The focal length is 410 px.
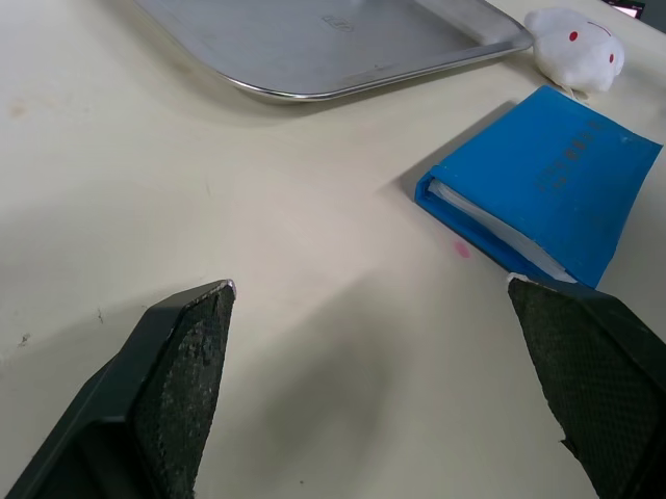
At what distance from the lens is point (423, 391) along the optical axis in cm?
13.4

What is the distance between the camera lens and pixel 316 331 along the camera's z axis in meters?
0.138

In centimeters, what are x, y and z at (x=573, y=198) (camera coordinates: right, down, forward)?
(11.6, -2.6, 19.7)

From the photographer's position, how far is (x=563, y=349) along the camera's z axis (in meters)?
0.080

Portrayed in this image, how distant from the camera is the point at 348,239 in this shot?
0.552ft

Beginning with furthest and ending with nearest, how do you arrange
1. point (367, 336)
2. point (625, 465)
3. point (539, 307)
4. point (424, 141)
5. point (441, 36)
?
point (441, 36) → point (424, 141) → point (367, 336) → point (539, 307) → point (625, 465)

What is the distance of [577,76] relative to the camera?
322mm

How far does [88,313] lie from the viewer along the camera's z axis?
120 mm

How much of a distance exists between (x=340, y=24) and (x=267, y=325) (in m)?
0.274

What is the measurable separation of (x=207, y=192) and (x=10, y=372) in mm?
86

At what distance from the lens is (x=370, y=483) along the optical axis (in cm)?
11.3

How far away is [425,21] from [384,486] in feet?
1.267

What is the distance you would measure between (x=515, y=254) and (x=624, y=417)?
0.403 feet

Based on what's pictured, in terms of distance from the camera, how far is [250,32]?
0.877ft

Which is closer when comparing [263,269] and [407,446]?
[407,446]

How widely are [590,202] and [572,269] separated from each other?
0.180ft

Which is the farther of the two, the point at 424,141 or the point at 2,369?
the point at 424,141

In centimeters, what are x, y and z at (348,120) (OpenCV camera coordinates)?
(0.7, -7.2, 22.3)

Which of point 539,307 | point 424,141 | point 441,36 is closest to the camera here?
point 539,307

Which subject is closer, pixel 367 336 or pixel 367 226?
pixel 367 336

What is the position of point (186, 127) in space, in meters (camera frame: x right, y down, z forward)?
(-0.066, -0.055, 0.182)

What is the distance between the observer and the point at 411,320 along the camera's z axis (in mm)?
151

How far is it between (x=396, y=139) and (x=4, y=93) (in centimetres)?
18.2
